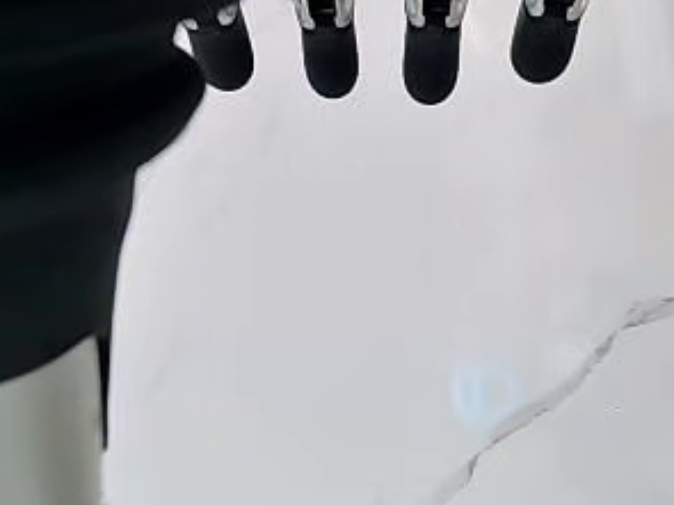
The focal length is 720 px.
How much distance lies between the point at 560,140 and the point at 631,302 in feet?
0.492

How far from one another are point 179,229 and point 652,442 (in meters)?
0.479

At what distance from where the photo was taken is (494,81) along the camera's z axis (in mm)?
642

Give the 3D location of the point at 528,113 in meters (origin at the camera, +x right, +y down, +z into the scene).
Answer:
(0.173, -0.126, 0.630)

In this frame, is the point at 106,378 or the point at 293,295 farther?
the point at 293,295

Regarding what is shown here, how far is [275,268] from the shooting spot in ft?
2.317

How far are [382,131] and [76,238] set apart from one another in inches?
24.71

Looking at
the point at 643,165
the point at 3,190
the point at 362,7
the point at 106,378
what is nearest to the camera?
the point at 3,190

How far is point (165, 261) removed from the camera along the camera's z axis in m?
0.750

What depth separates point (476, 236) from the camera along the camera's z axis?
0.642m

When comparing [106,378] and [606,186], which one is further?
[606,186]

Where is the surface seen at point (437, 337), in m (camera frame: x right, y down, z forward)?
(0.091, 0.074, 0.649)

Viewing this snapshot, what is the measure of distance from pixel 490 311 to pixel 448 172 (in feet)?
0.430

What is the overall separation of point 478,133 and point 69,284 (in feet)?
2.003

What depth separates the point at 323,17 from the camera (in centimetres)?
17.8

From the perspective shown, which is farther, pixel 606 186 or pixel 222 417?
pixel 222 417

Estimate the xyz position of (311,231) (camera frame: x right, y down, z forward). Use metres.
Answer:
(-0.024, -0.021, 0.697)

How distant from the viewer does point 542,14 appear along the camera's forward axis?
17.2 cm

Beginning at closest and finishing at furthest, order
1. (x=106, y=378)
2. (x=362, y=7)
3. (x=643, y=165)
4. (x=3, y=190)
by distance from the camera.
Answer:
(x=3, y=190), (x=106, y=378), (x=643, y=165), (x=362, y=7)

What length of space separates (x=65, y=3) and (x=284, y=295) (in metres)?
0.653

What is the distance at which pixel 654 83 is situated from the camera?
591 mm

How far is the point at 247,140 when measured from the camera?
28.59 inches

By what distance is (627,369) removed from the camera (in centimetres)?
59.2
